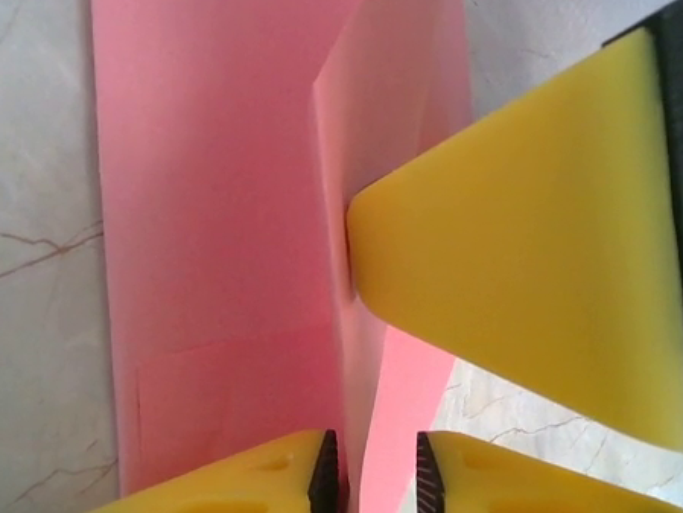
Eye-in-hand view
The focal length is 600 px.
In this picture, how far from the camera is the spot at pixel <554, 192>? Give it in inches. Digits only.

2.0

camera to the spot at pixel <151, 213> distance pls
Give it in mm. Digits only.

86

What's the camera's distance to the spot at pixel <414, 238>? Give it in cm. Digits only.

6.9

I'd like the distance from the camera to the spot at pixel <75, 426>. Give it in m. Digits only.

0.078

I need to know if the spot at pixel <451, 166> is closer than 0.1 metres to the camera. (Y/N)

Y

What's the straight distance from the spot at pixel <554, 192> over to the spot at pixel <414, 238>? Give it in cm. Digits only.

2.0

